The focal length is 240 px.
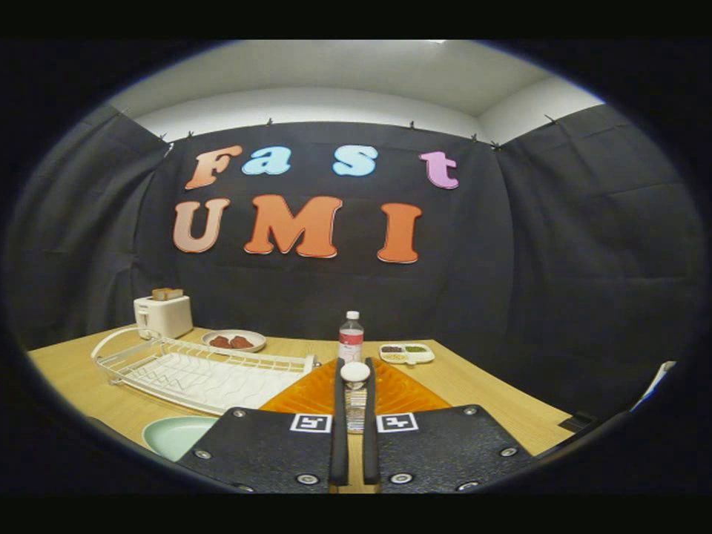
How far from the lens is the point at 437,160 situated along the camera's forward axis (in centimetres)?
90.3

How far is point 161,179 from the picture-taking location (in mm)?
823

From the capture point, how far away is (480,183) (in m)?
0.889

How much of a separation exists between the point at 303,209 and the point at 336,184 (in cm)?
16.6

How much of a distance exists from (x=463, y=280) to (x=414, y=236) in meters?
0.273

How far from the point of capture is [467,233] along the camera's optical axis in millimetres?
881

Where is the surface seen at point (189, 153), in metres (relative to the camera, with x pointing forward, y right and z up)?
(0.850, -0.799, 0.650)

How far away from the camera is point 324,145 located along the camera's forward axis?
881 mm

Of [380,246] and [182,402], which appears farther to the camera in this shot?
[380,246]

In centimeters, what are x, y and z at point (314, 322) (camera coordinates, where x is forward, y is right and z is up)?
(83.2, -14.6, -22.8)

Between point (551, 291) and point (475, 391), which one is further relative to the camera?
point (551, 291)

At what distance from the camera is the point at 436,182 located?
0.894 meters

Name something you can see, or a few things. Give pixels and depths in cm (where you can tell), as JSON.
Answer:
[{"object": "bottle", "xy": [351, 337], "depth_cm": 55.5}, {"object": "dish rack", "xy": [200, 371], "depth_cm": 41.7}, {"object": "plate", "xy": [174, 434]}, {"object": "orange basket", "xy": [311, 397], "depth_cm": 8.7}]

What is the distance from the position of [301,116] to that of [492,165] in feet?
3.223

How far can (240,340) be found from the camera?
0.685 metres

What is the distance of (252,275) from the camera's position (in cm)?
83.1

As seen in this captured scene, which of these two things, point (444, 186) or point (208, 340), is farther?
point (444, 186)

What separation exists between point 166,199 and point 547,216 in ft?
5.277
